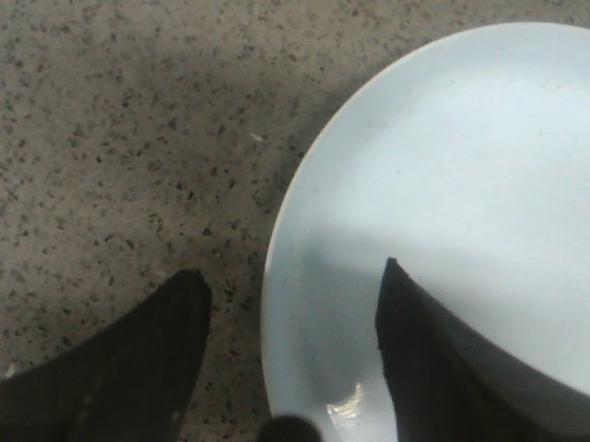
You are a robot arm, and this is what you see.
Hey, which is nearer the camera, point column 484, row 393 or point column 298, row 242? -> point column 484, row 393
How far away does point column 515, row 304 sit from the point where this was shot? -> 158 mm
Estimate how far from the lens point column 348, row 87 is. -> 162 mm
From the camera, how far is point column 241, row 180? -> 152 mm
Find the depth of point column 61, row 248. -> 142 mm
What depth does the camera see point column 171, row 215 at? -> 148 mm
